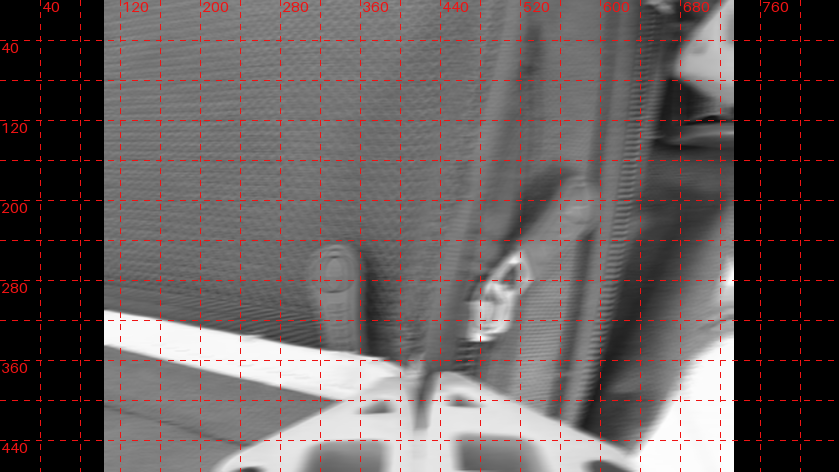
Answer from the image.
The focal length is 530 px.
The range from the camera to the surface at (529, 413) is 7.7 cm.
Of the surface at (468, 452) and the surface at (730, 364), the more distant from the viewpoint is the surface at (730, 364).
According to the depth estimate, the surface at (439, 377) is 8.9 cm from the camera.
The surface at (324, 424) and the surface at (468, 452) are 2.1 cm apart.
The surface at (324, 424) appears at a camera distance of 7.5 cm.
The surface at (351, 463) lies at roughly 7.5 cm from the camera.
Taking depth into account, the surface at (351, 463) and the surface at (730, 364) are 18.7 cm apart.
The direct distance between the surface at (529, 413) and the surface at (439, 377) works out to 1.7 cm.
